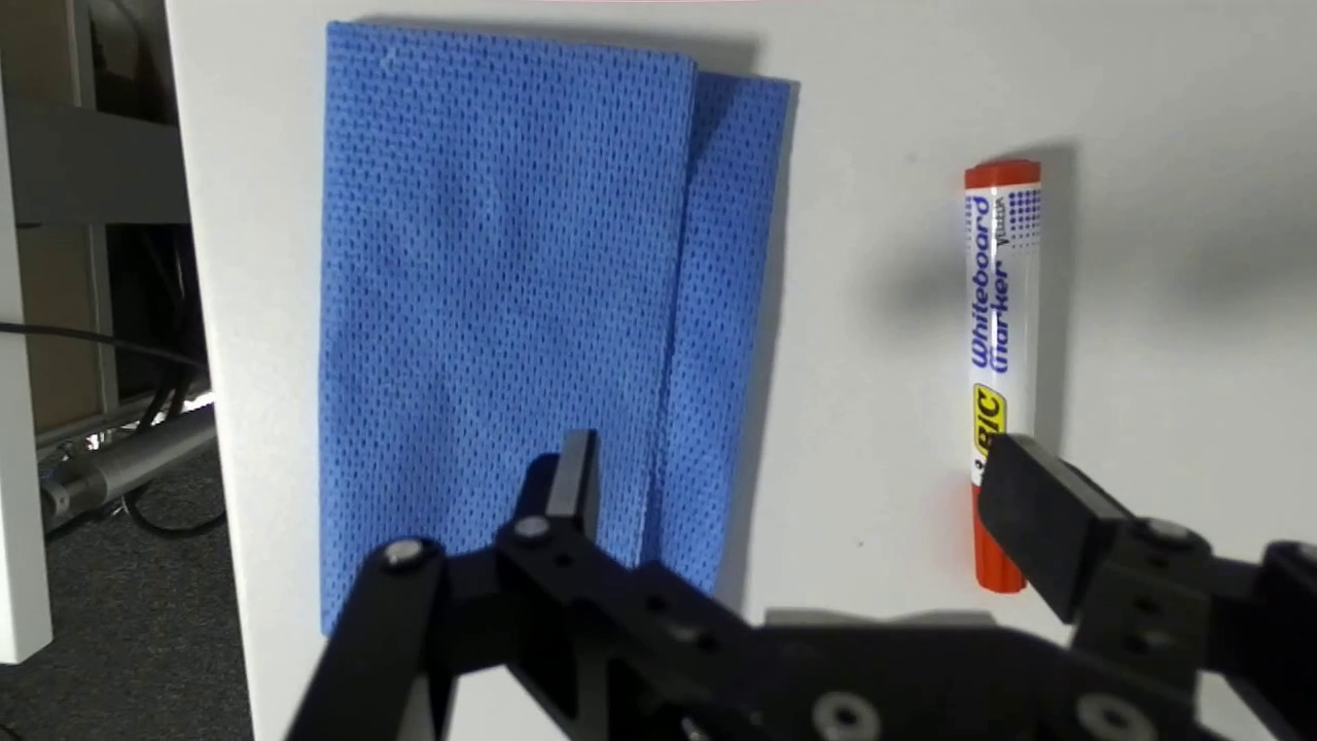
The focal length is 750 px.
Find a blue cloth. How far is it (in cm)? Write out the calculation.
Position in the image: (550, 171)
Edge pixels: (321, 326), (752, 337)
Apparent size = √((752 − 321)² + (337 − 326)²) = 431 px
True size ≈ 13.2 cm
Distance = focal length × true size / apparent size = 750 × 13.2 / 431 = 23.0 cm
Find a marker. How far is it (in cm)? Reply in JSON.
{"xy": [1003, 183], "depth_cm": 21.3}
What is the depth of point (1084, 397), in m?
0.246
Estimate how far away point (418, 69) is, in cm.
21.1
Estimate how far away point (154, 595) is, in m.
1.204
